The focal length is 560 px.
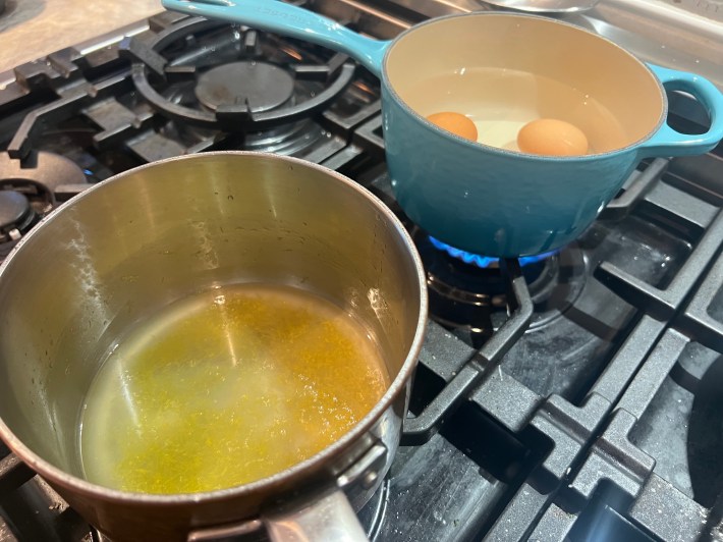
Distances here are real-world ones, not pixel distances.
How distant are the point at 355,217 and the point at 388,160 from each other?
0.31 feet

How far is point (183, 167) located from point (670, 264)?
444 mm

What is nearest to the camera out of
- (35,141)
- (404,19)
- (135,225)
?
(135,225)

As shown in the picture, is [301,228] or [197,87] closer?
[301,228]

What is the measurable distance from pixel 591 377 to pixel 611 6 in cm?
48

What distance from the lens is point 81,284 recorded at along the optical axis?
0.43 metres

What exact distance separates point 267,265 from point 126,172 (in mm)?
165

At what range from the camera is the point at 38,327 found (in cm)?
37

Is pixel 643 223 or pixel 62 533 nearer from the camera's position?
pixel 62 533

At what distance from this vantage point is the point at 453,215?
44 cm

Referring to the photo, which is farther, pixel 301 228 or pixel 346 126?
pixel 346 126

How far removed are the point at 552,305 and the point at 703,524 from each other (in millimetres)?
198

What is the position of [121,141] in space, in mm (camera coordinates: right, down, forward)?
(-237, -128, 556)

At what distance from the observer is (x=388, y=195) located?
0.55 meters

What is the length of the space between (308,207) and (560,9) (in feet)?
1.44

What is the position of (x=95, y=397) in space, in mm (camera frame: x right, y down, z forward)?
(-208, 99, 439)

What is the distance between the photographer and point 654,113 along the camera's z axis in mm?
457

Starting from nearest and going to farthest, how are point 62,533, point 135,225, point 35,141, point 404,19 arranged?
point 62,533 → point 135,225 → point 35,141 → point 404,19

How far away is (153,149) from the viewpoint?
56 centimetres

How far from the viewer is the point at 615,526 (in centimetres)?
38

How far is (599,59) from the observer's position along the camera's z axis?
0.52 meters

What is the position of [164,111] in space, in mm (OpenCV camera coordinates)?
(-196, -159, 559)

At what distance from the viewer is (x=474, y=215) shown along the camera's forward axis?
425 millimetres
